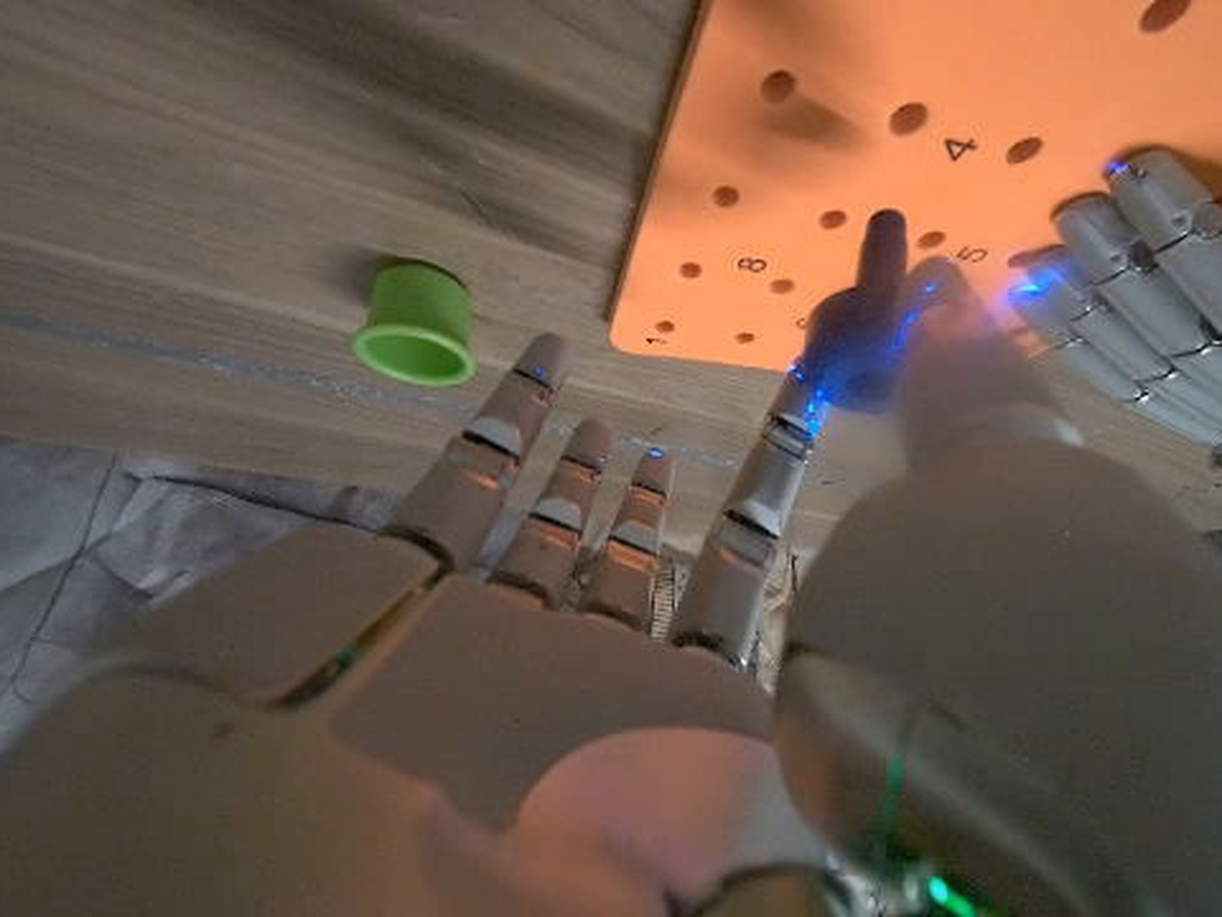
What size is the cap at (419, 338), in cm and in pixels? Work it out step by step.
Actual span ~ 5.3 cm
Edge pixels: (405, 380), (444, 267)
Span in the image = sqrt((444 - 405)**2 + (380 - 267)**2) = 120 px
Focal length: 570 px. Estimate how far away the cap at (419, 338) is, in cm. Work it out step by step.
Distance = focal length * actual span / span in the image = 570 * 5.3 / 120 = 25.2 cm
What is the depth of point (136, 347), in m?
0.318
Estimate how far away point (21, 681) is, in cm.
43.9
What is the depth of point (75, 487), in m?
0.481
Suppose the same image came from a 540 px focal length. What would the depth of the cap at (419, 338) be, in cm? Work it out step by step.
Distance = focal length * actual span / span in the image = 540 * 5.3 / 120 = 23.9 cm
